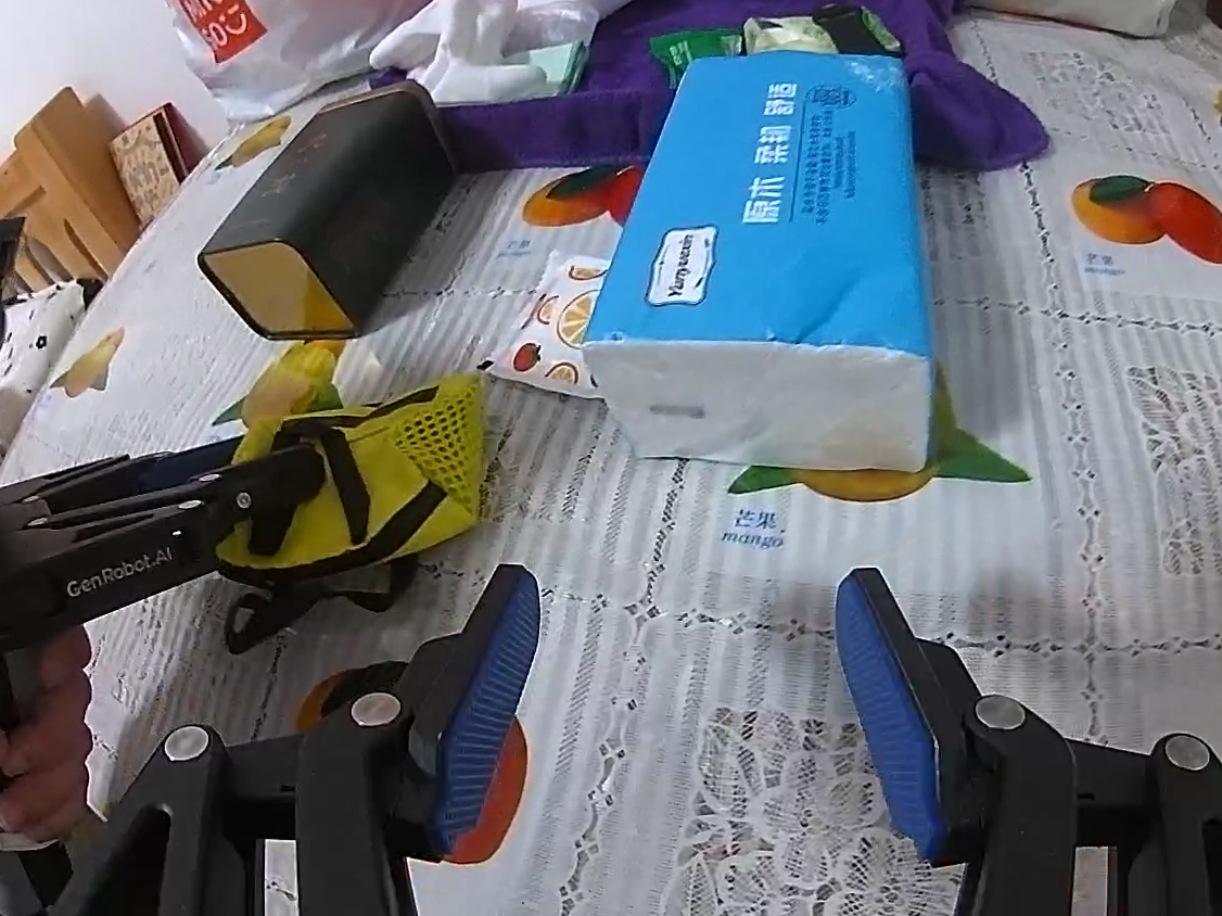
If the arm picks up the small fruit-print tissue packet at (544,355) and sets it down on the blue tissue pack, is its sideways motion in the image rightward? yes
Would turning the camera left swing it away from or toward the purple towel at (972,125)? away from
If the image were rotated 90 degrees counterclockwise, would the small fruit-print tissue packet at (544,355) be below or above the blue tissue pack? below
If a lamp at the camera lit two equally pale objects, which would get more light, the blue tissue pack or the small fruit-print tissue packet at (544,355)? the blue tissue pack
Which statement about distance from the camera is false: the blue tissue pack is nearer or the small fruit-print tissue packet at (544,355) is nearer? the small fruit-print tissue packet is nearer
